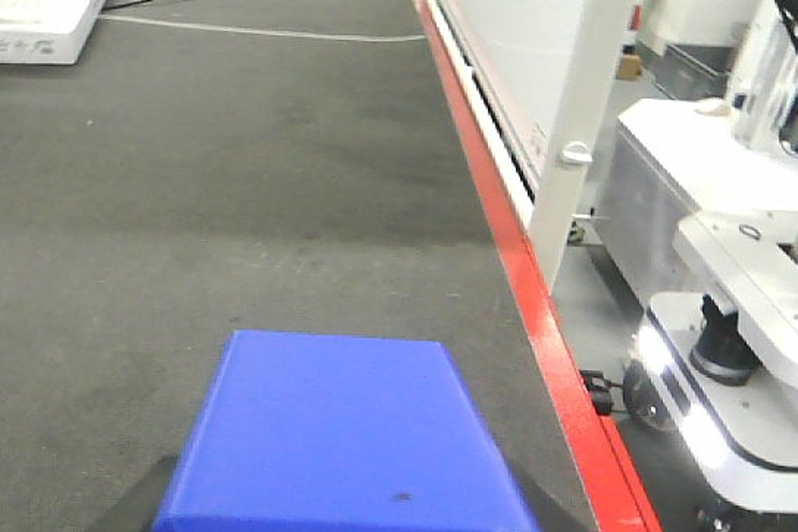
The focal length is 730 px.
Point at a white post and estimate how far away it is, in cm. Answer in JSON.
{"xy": [578, 133], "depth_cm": 63.2}
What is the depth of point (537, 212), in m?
0.693
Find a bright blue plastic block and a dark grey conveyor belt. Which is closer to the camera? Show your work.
Bright blue plastic block: at (343, 456), depth ≈ 9.9 cm
Dark grey conveyor belt: at (165, 221), depth ≈ 68.9 cm
Depths: 9.9 < 68.9
Closer to the camera: bright blue plastic block
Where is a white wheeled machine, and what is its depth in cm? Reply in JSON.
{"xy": [739, 337], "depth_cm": 120.2}
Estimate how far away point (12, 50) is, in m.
1.021
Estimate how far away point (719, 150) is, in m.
1.843
